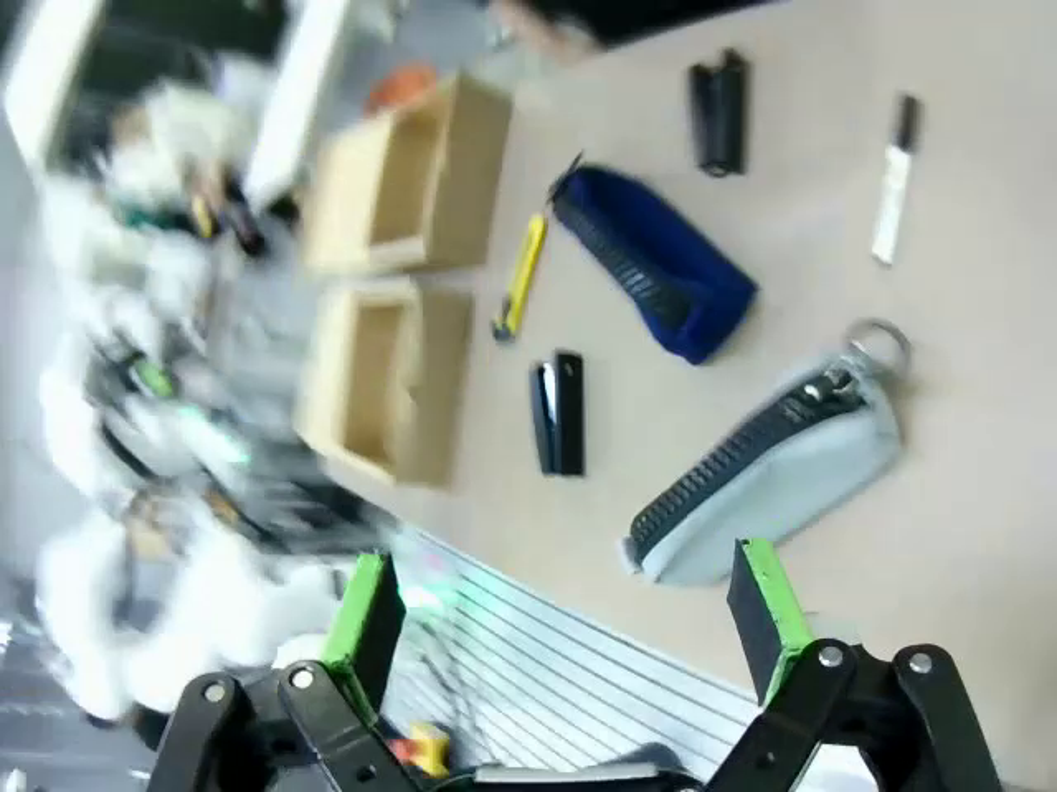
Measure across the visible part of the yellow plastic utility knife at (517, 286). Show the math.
True span ≈ 15.2 cm
Endpoints: (500, 340), (542, 215)
Span in pixels = √((542 - 500)² + (340 - 215)²) = 132 px
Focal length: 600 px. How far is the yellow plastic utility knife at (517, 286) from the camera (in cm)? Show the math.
Distance from the camera = focal length × true span / span in pixels = 600 × 15.2 / 132 = 69.1 cm
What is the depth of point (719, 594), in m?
0.447
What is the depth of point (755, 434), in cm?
34.1
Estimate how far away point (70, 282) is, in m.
4.252
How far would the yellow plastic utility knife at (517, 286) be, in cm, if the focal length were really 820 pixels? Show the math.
Distance from the camera = focal length × true span / span in pixels = 820 × 15.2 / 132 = 94.4 cm
